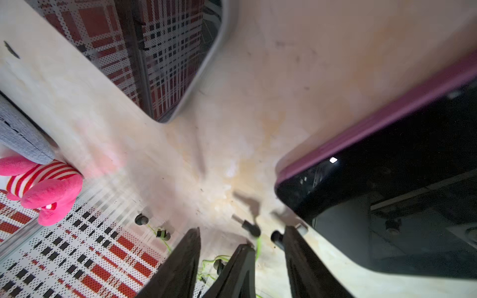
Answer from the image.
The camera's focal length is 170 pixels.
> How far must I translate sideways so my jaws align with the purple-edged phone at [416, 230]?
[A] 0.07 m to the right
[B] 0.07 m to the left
A
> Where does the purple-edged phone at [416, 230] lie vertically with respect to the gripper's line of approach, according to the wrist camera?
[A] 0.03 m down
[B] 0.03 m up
B
